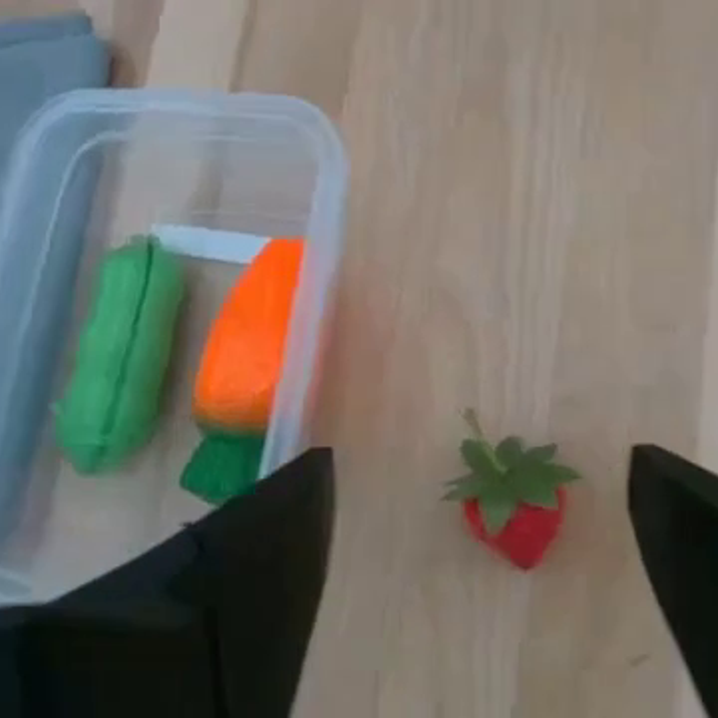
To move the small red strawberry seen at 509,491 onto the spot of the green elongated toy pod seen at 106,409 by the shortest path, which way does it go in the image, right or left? Left.
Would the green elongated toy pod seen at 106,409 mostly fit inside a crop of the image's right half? No.
